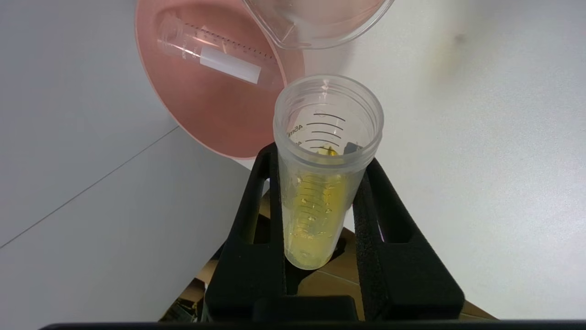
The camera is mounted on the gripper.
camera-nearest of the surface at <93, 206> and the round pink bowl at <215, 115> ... round pink bowl at <215, 115>
